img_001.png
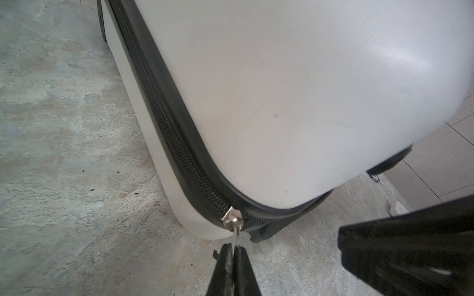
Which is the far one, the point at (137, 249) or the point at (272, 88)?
the point at (137, 249)
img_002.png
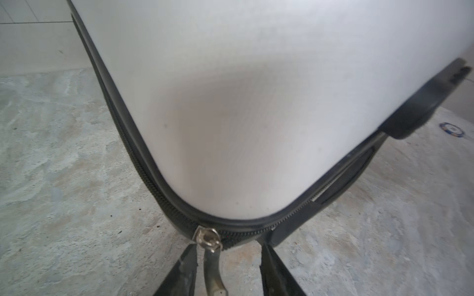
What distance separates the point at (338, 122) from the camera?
about 5.7 cm
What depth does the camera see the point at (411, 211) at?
about 22.7 cm
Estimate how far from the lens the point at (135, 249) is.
about 17.0 cm
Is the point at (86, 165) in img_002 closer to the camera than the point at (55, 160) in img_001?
no
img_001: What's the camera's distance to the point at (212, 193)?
about 9.4 cm
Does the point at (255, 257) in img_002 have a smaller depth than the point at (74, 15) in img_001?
yes
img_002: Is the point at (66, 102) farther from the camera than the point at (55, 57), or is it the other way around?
the point at (55, 57)
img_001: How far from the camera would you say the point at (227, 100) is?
about 7.4 cm
